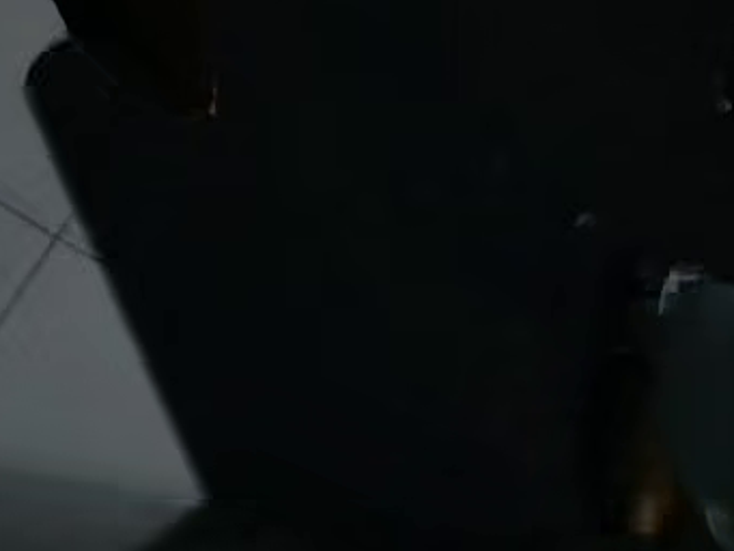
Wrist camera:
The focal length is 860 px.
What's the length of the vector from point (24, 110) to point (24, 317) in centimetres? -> 17.0
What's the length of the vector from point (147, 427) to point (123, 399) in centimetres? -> 2.8
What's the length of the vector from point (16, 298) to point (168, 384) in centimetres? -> 14.0
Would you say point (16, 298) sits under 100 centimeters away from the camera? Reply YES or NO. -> YES
